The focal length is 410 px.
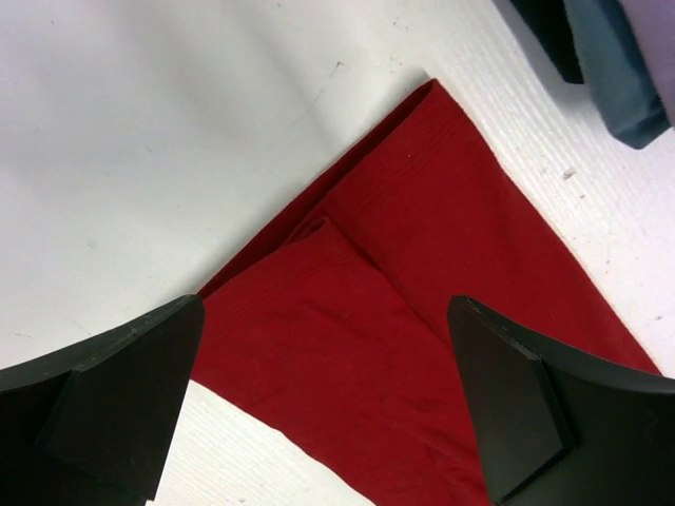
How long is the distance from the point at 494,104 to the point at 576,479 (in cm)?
19.0

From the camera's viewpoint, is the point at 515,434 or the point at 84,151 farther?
the point at 84,151

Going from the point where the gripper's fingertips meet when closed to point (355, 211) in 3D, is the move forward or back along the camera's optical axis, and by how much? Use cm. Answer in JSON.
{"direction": "forward", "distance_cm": 7.5}

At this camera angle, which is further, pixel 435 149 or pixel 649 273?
pixel 649 273

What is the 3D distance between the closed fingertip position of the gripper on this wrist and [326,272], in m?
0.087

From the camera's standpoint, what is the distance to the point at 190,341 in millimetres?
139

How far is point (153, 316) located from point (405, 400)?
0.656ft

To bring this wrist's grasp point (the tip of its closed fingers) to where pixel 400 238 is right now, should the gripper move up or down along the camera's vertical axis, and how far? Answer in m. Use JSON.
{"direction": "up", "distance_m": 0.028}

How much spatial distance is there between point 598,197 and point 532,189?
43mm

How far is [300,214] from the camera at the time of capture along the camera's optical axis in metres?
0.224

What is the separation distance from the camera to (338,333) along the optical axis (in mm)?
251

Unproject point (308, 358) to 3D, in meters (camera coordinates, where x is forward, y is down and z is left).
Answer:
(0.255, 0.062, 0.020)

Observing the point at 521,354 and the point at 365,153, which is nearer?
the point at 521,354

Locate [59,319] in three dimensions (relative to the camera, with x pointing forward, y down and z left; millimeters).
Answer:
(232, 35, 160)

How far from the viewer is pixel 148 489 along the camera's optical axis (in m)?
0.108

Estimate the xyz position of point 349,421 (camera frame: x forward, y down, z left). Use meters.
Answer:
(0.276, 0.109, -0.006)

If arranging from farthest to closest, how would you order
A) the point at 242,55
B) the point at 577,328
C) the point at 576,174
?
the point at 577,328
the point at 576,174
the point at 242,55

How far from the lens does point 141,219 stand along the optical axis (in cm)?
21.7

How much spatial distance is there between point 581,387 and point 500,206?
0.585 ft

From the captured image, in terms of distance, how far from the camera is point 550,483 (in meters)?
0.080

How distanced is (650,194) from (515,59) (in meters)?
0.120

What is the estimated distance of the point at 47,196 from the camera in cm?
20.7

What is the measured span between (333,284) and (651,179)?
0.644 ft

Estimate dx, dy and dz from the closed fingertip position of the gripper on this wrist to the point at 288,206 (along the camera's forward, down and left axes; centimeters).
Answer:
(7.2, -4.5, 2.2)

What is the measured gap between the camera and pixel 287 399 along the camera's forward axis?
26.5 centimetres

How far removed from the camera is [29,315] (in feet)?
0.751

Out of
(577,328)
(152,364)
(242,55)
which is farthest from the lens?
(577,328)
